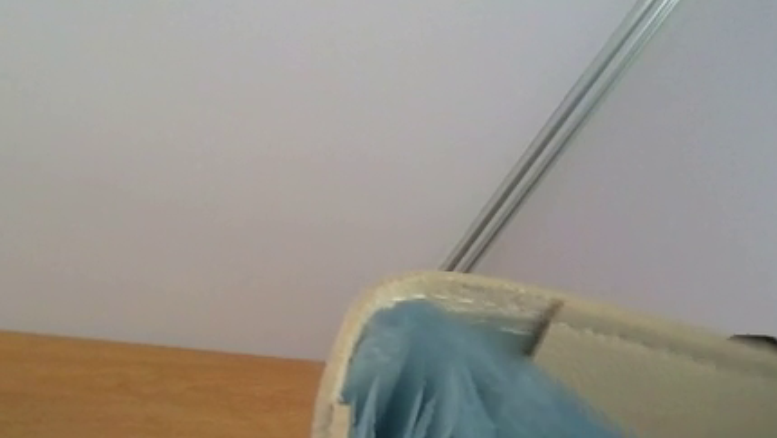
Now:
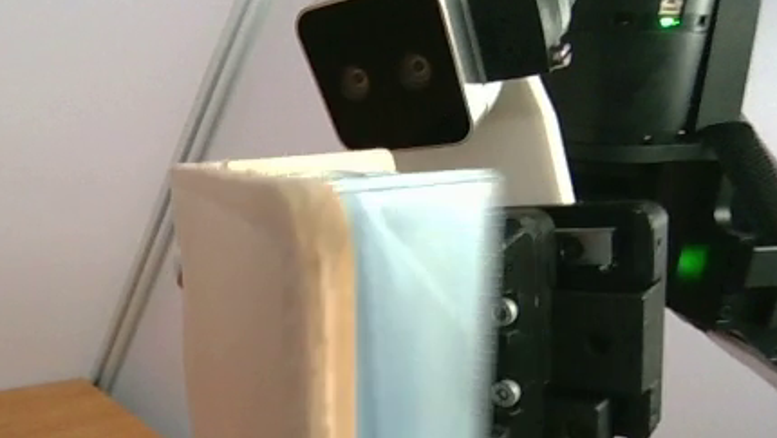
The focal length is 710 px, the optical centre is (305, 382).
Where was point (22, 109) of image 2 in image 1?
[389, 106]
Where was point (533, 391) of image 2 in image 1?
moved
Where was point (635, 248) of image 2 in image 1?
moved
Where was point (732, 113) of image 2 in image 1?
moved
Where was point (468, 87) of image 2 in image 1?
out of view
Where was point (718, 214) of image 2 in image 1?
out of view
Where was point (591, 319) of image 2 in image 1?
out of view
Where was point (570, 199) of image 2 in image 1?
out of view
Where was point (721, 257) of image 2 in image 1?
out of view
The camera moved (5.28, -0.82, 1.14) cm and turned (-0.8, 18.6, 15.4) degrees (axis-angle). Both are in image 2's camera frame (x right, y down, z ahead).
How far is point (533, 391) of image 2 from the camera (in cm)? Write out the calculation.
Same point in image 1: it moved, so can't triangulate
Depth by eye ≈ 18.1 cm
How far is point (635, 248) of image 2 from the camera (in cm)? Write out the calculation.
Same point in image 1: it moved, so can't triangulate
Depth by eye ≈ 17.5 cm
